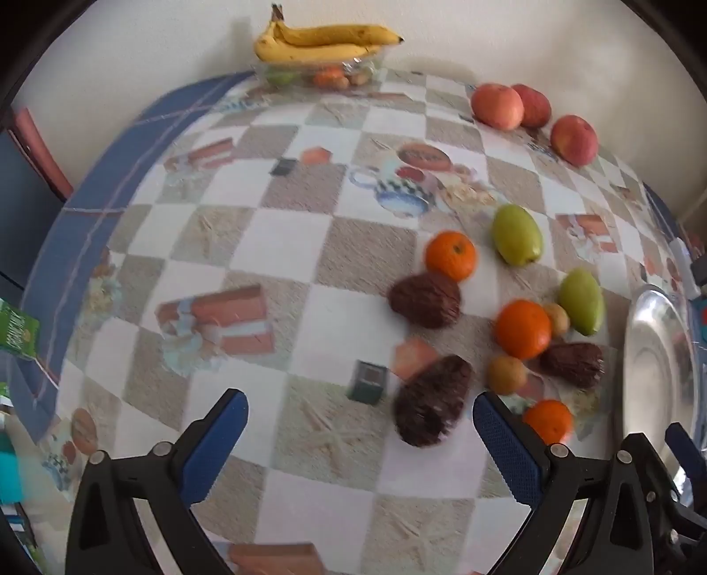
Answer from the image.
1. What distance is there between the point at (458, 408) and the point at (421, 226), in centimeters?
13.8 cm
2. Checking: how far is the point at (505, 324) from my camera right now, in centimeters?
15.1 cm
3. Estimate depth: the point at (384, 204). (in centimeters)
20.8 cm
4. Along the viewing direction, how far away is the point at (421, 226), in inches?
7.9 in
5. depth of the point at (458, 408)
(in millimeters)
129 mm
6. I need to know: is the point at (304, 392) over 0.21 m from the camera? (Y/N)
N
